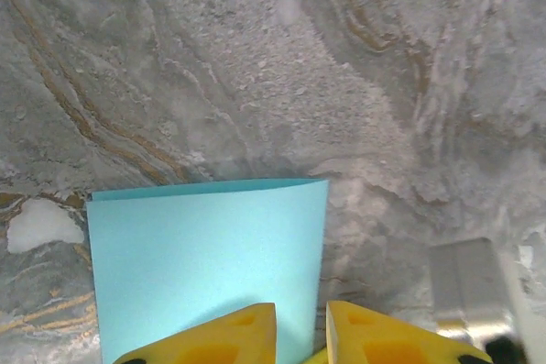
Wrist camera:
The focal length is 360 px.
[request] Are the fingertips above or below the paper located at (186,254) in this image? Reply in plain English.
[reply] In the image, the fingertips are below the paper located at (186,254).
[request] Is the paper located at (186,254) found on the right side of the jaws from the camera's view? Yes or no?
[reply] no
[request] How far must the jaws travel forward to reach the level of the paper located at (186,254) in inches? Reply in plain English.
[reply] The forward distance from the fingertips along the gripper's pointing direction to the paper located at (186,254) is 2.0 inches.
